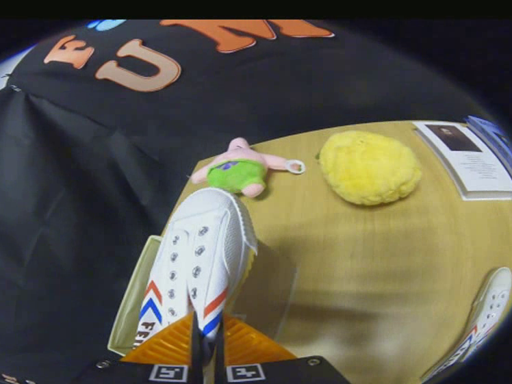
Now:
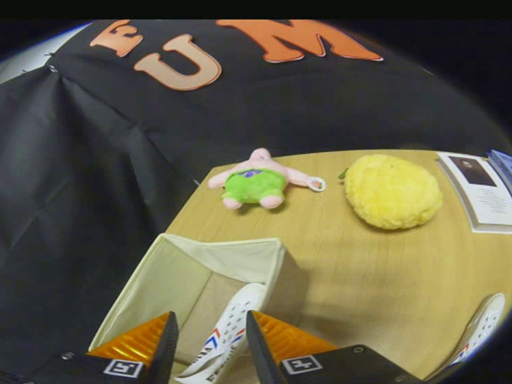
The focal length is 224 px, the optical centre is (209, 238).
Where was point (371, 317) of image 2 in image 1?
[365, 300]
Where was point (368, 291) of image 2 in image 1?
[359, 273]
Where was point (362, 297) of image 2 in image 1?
[352, 280]
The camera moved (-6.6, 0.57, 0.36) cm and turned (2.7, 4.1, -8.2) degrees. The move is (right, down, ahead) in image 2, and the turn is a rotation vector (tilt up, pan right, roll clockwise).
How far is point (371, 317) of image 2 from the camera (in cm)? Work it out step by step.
Same point in image 1: (365, 300)
Lens distortion: too large to triangulate
Depth ≈ 26.3 cm
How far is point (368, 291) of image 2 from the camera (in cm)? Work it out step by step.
Same point in image 1: (359, 273)
Lens distortion: too large to triangulate
Depth ≈ 29.2 cm
